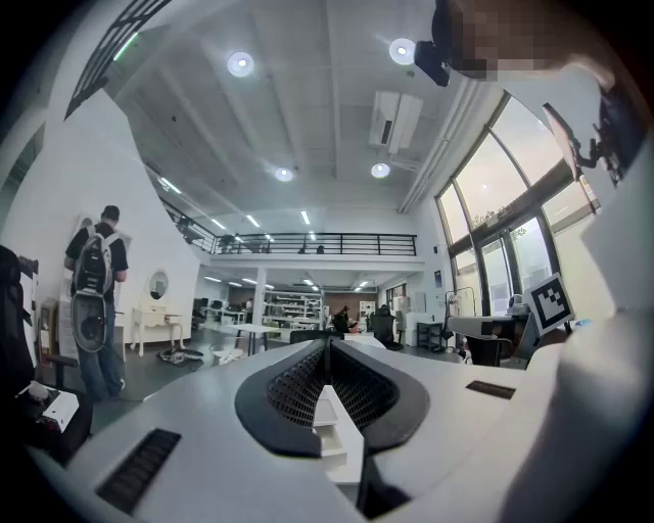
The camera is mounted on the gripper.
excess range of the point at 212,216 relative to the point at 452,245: 1.86 metres.
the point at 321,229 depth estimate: 5.46 metres.
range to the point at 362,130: 3.36 metres.
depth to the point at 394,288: 5.75 metres.
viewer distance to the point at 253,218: 5.45 metres.
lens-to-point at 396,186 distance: 5.01 metres.
